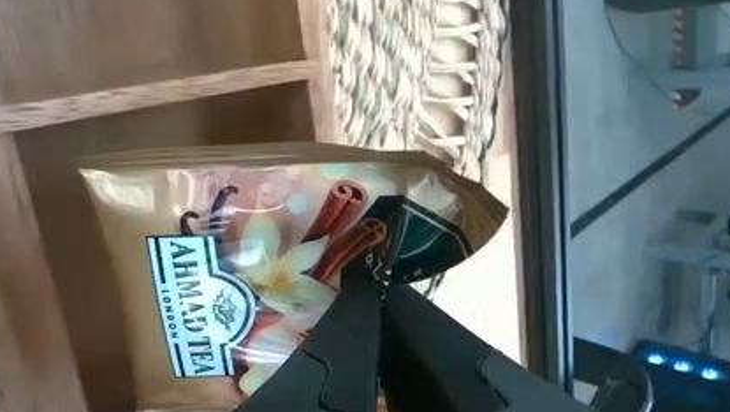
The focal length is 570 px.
i need the depth for point 127,171
Report lengths in cm. Answer in JSON. -> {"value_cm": 9}
I want to know how far the beige tea sachet seen at 259,270 is from the camera. Report lengths in cm. Answer in JSON. -> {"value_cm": 10}
So how far away from us is point 676,407 in this picture, in cm? Answer in JSON. -> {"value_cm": 287}
Which of point 676,37 and point 211,162 is at the front, depth-wise? Answer in JSON. -> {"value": "point 211,162"}
how much behind point 430,289 is point 532,268
Report lengths in cm. Answer in JSON. -> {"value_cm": 7}
Does point 167,279 lie beyond 5.4cm of the camera? Answer in JSON. -> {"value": true}
